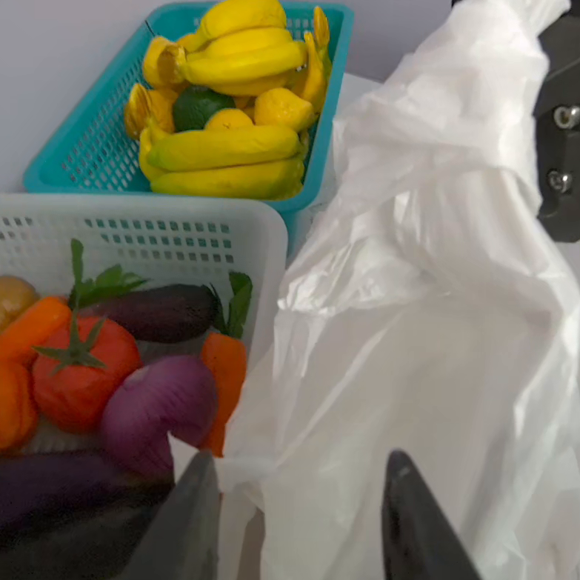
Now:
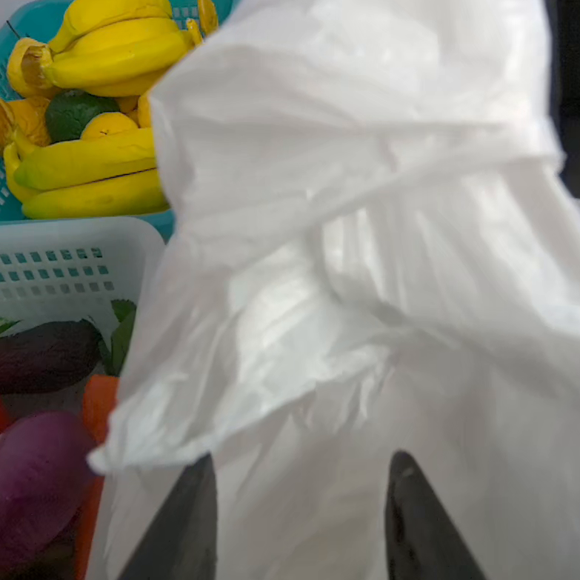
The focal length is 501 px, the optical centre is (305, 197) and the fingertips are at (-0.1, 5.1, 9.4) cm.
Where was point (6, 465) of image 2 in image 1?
[154, 390]
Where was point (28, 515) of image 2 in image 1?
[169, 434]
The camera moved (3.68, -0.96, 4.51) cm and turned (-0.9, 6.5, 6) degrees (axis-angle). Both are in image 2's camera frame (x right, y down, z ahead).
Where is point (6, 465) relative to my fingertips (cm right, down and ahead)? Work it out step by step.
In image 1: (154, 390)
Lens distortion: small
Corrected for the turn = (154, 390) rotated by (0.9, -6.5, -6) degrees = (113, 407)
Shift in x = 113 - 6 = 107 px
Pixels from centre = 113 - 305 = -192 px
Depth = (focal length · move right - pixels from centre · move ahead) / shift = (501 · 3.68 - (-192) · 4.51) / 107 = (1843.68 - (-865.92)) / 107 = 2709.6 / 107 = 25.3 cm
Right of the camera ≈ -15.1 cm
Down from the camera ≈ 12.7 cm
Offset = (right, down, depth) - fingertips = (-15.1, 12.7, 25.3) - (-0.1, 5.1, 9.4) = (-15.0, 7.6, 15.9) cm
Between the fingers? no
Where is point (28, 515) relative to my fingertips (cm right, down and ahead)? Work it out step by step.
In image 1: (169, 434)
Lens distortion: small
Corrected for the turn = (169, 434) rotated by (0.9, -6.5, -6) degrees = (134, 449)
Shift in x = 134 - 28 = 106 px
Pixels from centre = 134 - 305 = -171 px
Depth = (focal length · move right - pixels from centre · move ahead) / shift = (501 · 3.68 - (-171) · 4.51) / 106 = (1843.68 - (-771.21)) / 106 = 2614.89 / 106 = 24.7 cm
Right of the camera ≈ -13.7 cm
Down from the camera ≈ 14.7 cm
Offset = (right, down, depth) - fingertips = (-13.7, 14.7, 24.7) - (-0.1, 5.1, 9.4) = (-13.6, 9.6, 15.3) cm
Between the fingers? no
